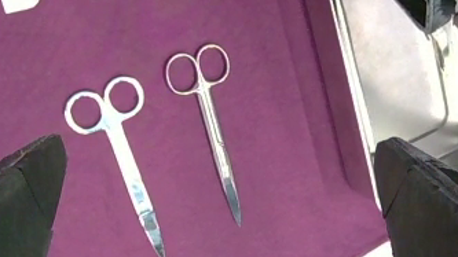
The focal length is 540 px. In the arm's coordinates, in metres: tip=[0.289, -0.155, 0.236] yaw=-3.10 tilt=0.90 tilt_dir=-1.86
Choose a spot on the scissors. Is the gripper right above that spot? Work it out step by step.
Scissors: at (110, 120)
Going straight down, the gripper lands at: (98, 100)
Gap right in the image: about 0.008 m
Gap up in the image: about -0.012 m
Image right, in the arm's axes = (cos(yaw), sin(yaw)) = (cos(-3.10), sin(-3.10)) = (-0.999, -0.042)
Image up, in the arm's axes = (-sin(yaw), cos(yaw)) = (0.042, -0.999)
Move = gap right * image right + gap up * image up = 0.008 * (-0.999, -0.042) + (-0.012) * (0.042, -0.999) = (-0.008, 0.012) m
New position = tip + move = (0.289, -0.155) + (-0.008, 0.012) = (0.281, -0.143) m
Distance to move = sqrt((-0.008)^2 + 0.012^2) = 0.014 m
Lined up (within 0.02 m)? 0.014 < 0.02, so yes
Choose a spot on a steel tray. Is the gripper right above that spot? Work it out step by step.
Steel tray: at (438, 90)
Going straight down, the gripper lands at: (98, 100)
Gap right in the image: about 0.296 m
Gap up in the image: about 0.002 m
Image right, in the arm's axes = (cos(yaw), sin(yaw)) = (cos(-3.10), sin(-3.10)) = (-0.999, -0.042)
Image up, in the arm's axes = (-sin(yaw), cos(yaw)) = (0.042, -0.999)
Move = gap right * image right + gap up * image up = 0.296 * (-0.999, -0.042) + 0.002 * (0.042, -0.999) = (-0.296, -0.014) m
New position = tip + move = (0.289, -0.155) + (-0.296, -0.014) = (-0.007, -0.169) m
Distance to move = sqrt((-0.296)^2 + (-0.014)^2) = 0.296 m
Lined up (within 0.02 m)? 0.296 >= 0.02, so no
